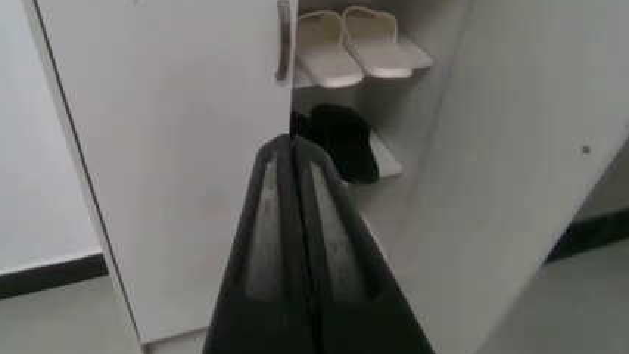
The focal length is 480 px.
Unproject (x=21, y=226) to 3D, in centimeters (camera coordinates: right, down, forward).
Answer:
(-48.8, 8.3, 74.6)

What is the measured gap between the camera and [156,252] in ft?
1.814

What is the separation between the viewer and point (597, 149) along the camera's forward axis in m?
0.453

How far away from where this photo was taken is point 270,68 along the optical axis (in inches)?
17.78

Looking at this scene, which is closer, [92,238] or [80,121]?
[80,121]

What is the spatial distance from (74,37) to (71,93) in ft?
0.163

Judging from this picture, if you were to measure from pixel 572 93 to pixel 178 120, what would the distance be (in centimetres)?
35.7

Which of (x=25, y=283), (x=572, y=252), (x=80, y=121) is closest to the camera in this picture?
(x=80, y=121)

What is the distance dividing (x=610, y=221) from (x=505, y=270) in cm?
63.6

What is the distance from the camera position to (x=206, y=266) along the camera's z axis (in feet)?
2.005

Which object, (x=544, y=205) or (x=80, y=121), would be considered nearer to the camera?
(x=80, y=121)

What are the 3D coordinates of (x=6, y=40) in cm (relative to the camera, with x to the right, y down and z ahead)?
(-38.6, -17.1, 55.8)

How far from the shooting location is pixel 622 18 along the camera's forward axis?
1.349 ft

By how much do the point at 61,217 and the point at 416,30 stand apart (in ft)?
2.052

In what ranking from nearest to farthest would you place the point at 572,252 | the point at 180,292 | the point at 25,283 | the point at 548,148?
the point at 548,148 → the point at 180,292 → the point at 25,283 → the point at 572,252

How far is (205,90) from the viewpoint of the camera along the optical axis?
0.436 m

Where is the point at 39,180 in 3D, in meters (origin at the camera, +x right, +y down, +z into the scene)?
(-0.429, 0.006, 0.703)

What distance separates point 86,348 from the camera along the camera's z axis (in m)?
0.789

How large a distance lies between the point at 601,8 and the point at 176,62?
1.159 feet

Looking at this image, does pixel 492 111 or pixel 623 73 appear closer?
pixel 623 73

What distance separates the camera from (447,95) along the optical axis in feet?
1.987

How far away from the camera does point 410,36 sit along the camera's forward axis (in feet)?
2.161

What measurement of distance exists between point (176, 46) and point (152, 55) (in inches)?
0.83
